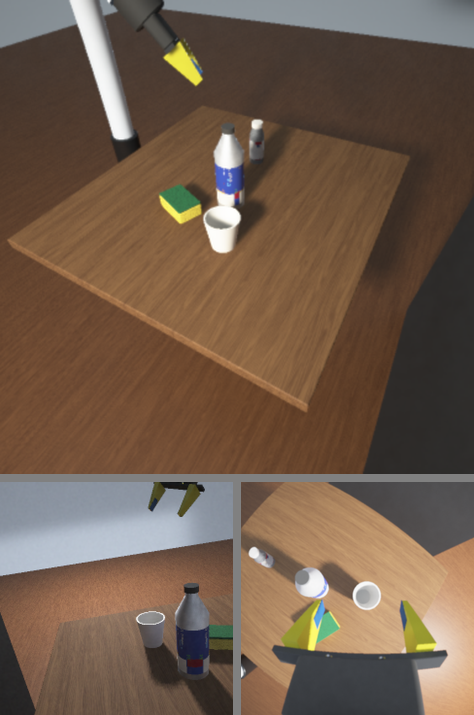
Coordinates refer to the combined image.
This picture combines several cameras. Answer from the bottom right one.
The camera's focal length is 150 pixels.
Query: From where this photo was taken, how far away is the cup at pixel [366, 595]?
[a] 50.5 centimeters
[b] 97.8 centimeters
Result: a
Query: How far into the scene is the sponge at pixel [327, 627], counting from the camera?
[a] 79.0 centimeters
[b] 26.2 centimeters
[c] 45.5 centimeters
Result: c
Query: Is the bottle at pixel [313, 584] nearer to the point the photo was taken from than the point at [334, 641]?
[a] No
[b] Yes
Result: b
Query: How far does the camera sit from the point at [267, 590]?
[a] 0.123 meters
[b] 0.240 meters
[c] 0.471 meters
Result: c
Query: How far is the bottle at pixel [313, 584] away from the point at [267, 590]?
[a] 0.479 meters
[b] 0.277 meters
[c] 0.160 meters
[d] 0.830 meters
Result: b
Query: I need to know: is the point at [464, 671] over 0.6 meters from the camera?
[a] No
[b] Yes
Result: b
